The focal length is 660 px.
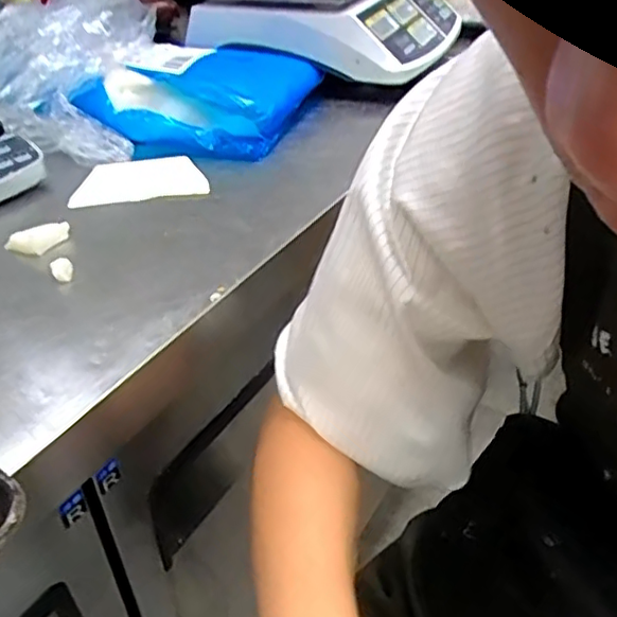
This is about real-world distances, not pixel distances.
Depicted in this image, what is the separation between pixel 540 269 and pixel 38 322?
1.088 feet

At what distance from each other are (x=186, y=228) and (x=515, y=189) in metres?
0.322

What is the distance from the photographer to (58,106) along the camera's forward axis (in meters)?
0.620

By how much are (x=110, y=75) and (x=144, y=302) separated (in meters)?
0.318

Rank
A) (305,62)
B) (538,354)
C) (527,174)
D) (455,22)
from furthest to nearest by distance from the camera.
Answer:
1. (455,22)
2. (305,62)
3. (538,354)
4. (527,174)

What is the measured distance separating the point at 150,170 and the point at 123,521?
1.049 feet

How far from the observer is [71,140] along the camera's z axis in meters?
0.630

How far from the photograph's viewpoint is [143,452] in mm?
461

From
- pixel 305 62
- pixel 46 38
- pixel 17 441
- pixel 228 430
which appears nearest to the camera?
pixel 17 441

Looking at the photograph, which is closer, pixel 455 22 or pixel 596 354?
pixel 596 354

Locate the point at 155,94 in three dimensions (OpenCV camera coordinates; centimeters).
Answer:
(-15.4, -21.5, 66.2)

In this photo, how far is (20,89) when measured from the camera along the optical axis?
617mm

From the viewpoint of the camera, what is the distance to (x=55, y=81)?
0.628 meters

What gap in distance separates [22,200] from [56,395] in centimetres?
27.4

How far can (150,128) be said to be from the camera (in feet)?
2.125

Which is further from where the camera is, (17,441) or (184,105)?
(184,105)

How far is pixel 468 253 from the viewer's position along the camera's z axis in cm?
30.9

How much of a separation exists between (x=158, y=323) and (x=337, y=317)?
136 millimetres

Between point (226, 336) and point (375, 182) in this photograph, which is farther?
point (226, 336)

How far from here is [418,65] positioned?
2.506ft

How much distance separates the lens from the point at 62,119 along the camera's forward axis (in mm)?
627

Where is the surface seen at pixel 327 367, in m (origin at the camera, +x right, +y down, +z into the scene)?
(0.011, 0.034, 0.386)

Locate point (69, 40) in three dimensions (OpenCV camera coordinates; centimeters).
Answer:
(-23.3, -26.0, 64.1)
